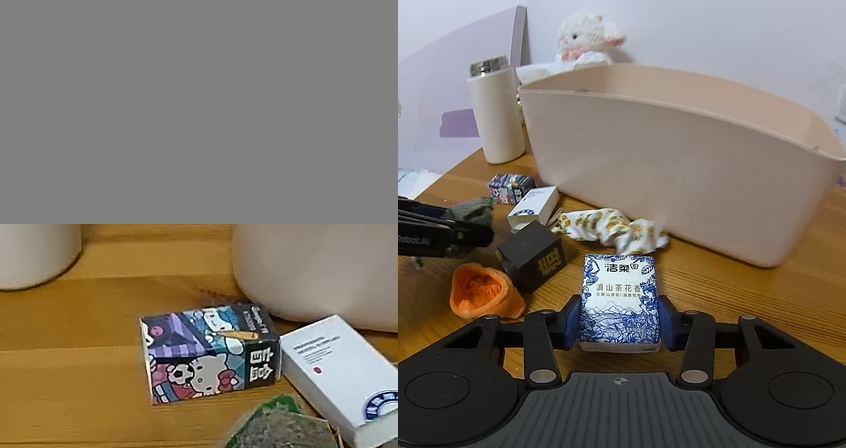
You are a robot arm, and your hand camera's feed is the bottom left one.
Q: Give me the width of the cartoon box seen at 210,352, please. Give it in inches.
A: 1.3 inches
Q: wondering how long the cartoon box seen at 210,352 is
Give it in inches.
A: 1.9 inches
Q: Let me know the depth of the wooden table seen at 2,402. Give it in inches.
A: 7.3 inches
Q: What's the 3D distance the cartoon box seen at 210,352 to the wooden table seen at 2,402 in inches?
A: 3.3 inches
